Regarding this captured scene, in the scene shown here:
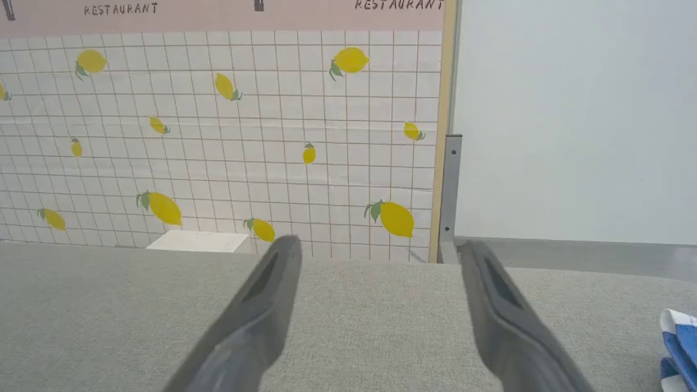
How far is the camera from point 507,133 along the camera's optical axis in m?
1.000

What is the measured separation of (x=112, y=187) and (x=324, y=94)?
1.997 ft

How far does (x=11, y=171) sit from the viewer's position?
1.088 m

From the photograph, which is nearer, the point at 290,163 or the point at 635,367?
the point at 635,367

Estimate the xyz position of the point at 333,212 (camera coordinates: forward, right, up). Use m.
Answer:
(0.972, -0.033, -0.039)

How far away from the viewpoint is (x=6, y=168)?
3.571 ft

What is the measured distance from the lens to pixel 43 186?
3.577ft

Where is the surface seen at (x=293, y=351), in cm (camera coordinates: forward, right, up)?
(31.6, -4.3, -12.2)

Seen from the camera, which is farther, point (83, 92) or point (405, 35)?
point (83, 92)

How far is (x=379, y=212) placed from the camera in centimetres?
95.0

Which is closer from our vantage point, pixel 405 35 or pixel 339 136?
pixel 405 35

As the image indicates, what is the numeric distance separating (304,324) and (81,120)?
0.930 metres

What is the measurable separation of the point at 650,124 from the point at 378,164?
66.1 centimetres

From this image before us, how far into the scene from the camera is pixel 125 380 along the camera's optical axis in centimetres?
29.1

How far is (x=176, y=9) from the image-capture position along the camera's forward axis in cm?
87.0

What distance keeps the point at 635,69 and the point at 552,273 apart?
74.1 cm

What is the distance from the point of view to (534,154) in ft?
3.301

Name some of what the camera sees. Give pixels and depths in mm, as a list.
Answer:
- white panel (661, 74): 894 mm
